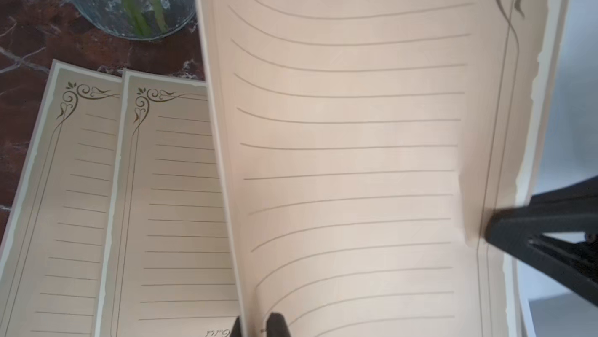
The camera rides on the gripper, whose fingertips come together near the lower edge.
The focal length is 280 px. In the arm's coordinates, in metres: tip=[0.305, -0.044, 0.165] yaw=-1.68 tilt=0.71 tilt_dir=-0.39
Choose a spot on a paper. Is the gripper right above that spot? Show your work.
Paper: at (376, 38)
Going straight down, the gripper lands at: (220, 271)
Error right in the image ≈ 0.053 m
Error up in the image ≈ 0.108 m
Image right, in the arm's axes = (cos(yaw), sin(yaw)) = (cos(-1.68), sin(-1.68)) = (-0.109, -0.994)
Image up, in the arm's axes = (-sin(yaw), cos(yaw)) = (0.994, -0.109)
Move = error right × image right + error up × image up = 0.053 × (-0.109, -0.994) + 0.108 × (0.994, -0.109) = (0.102, -0.064) m
New position = tip + move = (0.305, -0.044) + (0.102, -0.064) = (0.407, -0.108) m
Length of the move = √(0.102² + (-0.064)²) = 0.120 m
Lined up (within 0.02 m)? 0.120 ≥ 0.02, so no
